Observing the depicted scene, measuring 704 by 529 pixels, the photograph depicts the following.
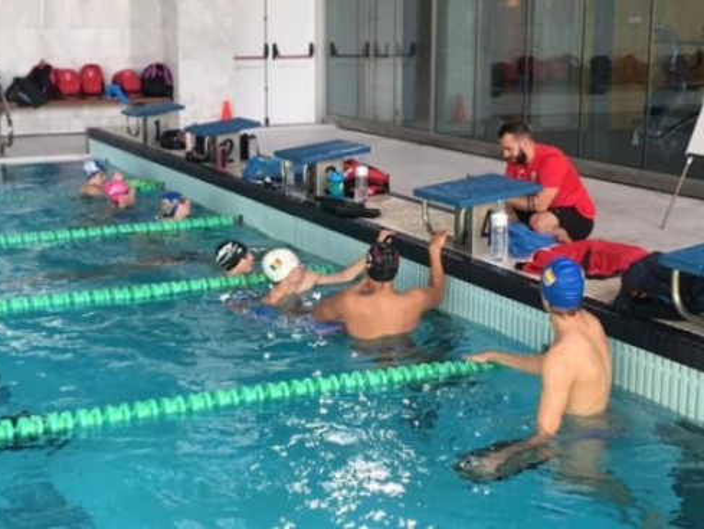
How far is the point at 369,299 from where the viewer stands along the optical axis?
609 cm

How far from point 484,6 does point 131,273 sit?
633cm

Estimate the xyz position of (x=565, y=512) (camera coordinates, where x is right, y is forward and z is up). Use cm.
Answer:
(78, 424, -91)

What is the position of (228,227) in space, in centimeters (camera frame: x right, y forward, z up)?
(-106, 978, 32)

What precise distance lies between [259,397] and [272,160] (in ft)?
17.4

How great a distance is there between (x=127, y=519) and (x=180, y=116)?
12.0 m

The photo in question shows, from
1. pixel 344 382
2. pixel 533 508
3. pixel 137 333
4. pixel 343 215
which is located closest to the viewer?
pixel 533 508

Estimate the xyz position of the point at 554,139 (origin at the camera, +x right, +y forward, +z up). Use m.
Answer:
(2.03, 11.54, 1.25)

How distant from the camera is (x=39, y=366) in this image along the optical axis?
5993 mm

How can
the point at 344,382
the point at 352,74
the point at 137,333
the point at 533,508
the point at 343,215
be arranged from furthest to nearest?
the point at 352,74 > the point at 343,215 > the point at 137,333 > the point at 344,382 > the point at 533,508

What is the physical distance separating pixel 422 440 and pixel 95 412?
4.73ft

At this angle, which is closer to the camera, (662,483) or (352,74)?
(662,483)

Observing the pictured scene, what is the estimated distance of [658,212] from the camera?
28.5 feet

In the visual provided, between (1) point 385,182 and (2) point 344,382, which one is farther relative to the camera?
(1) point 385,182

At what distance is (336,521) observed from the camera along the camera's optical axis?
4.19 m

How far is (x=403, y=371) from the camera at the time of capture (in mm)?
5618

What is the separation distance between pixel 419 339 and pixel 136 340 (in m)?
1.61

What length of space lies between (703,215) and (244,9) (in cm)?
965

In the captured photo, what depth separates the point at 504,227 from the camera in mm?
6601

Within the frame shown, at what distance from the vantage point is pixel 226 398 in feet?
17.3

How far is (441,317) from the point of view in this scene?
6.79 metres

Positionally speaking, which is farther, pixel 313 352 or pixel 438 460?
pixel 313 352

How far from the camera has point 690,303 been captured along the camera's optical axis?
17.0 feet
